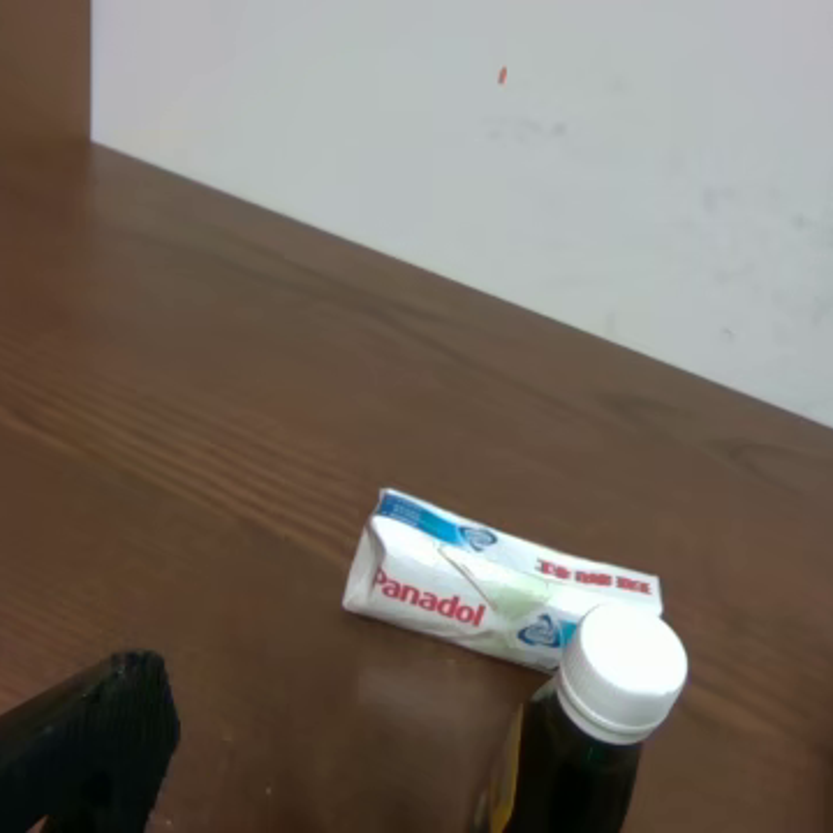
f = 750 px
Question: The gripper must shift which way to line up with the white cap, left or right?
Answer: right

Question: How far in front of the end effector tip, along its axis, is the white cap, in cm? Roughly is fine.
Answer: around 7 cm

